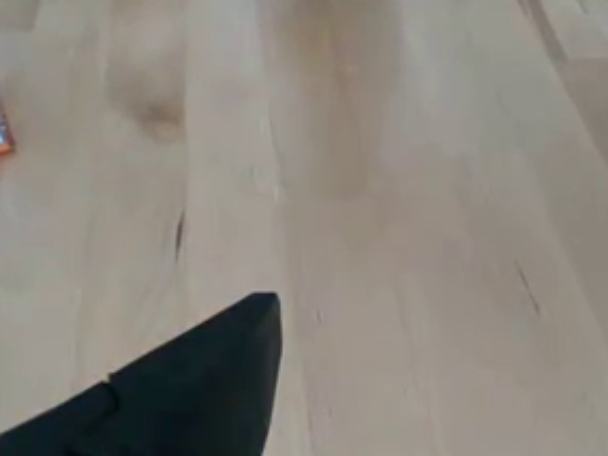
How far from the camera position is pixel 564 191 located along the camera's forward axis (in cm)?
37.1

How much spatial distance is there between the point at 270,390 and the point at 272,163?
0.950 ft

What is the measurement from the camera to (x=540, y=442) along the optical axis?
28.1 centimetres

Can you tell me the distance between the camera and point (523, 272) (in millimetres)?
337

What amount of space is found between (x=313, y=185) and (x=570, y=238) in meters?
0.139

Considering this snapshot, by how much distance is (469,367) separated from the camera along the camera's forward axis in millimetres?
305

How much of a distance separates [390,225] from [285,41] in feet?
0.545

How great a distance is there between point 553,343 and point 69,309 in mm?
220

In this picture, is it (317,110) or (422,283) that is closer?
(422,283)

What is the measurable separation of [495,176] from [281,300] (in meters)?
0.141

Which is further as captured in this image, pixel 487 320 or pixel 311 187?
pixel 311 187

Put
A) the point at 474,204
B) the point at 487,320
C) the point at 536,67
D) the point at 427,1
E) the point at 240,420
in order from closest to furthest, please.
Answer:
the point at 240,420, the point at 487,320, the point at 474,204, the point at 536,67, the point at 427,1

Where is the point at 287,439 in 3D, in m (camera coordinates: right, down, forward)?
(-0.005, 0.085, 0.287)

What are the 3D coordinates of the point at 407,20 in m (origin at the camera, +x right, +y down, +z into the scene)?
(0.073, -0.145, 0.475)

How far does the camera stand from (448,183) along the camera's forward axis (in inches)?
14.80

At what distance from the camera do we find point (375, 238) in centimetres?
35.3

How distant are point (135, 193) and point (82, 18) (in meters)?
0.165

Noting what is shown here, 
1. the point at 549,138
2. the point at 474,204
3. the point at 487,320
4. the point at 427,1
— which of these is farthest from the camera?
the point at 427,1

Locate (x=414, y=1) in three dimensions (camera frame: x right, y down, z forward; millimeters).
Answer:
(80, -164, 490)

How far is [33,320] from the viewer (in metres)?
0.327

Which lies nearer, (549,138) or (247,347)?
(247,347)

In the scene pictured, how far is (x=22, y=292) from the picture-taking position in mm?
336

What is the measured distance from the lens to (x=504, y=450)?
0.920ft
